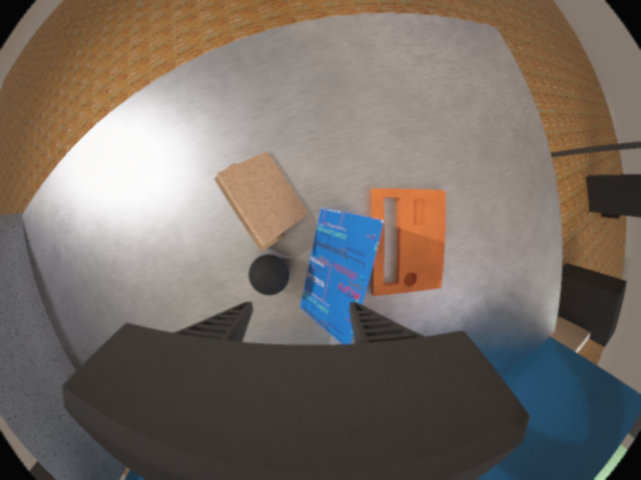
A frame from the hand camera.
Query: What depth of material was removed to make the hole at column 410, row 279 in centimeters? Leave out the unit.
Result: 1.1
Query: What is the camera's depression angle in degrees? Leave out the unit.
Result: 81
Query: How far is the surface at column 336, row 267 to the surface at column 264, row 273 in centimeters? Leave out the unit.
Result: 8.9
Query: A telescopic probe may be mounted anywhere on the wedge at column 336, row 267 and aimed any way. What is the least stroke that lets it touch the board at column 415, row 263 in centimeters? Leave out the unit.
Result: 1.4
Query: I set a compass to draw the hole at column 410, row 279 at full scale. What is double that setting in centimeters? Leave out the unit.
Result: 2.3
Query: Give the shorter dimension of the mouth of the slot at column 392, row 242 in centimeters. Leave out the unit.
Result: 2.5
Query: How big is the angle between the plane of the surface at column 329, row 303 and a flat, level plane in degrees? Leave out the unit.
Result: 58
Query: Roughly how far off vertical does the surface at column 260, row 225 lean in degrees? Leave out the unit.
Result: 53
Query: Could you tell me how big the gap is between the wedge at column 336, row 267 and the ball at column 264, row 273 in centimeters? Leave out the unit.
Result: 3.1
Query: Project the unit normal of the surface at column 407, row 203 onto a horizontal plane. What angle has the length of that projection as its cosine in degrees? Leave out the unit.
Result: 90
